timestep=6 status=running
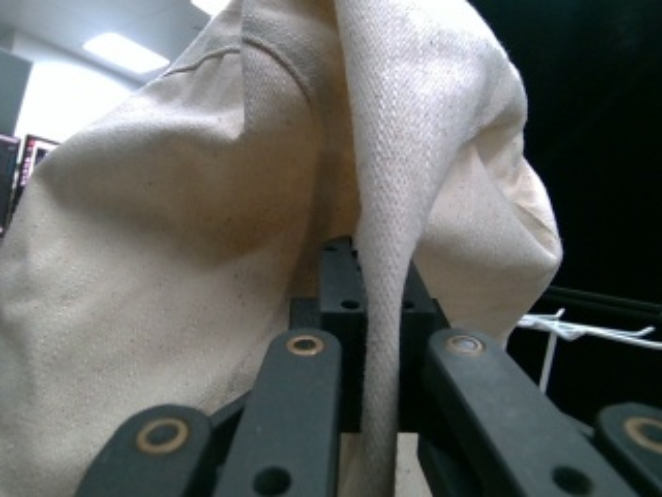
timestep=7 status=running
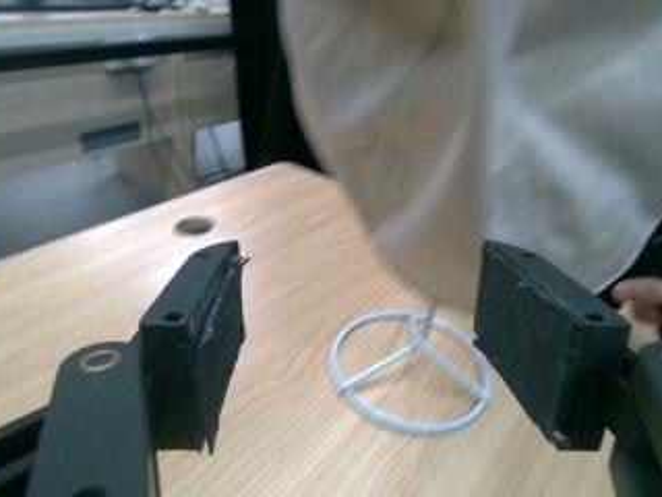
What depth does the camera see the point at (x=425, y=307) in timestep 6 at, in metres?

0.08 m

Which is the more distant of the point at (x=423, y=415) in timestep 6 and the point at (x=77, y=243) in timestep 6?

the point at (x=77, y=243) in timestep 6

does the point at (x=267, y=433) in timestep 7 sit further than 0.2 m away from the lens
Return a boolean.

true

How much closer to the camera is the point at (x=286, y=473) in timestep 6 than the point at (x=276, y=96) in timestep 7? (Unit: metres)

1.38 m

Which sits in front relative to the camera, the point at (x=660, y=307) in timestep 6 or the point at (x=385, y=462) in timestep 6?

the point at (x=385, y=462) in timestep 6

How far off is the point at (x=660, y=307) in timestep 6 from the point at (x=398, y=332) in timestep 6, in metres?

1.39 m

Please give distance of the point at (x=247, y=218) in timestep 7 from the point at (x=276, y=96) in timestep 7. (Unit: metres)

0.93 m

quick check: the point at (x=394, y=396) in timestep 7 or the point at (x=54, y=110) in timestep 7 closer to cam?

the point at (x=394, y=396) in timestep 7

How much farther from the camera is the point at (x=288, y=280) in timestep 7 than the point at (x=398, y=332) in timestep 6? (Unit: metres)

0.41 m

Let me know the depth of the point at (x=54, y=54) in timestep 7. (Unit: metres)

0.99 m

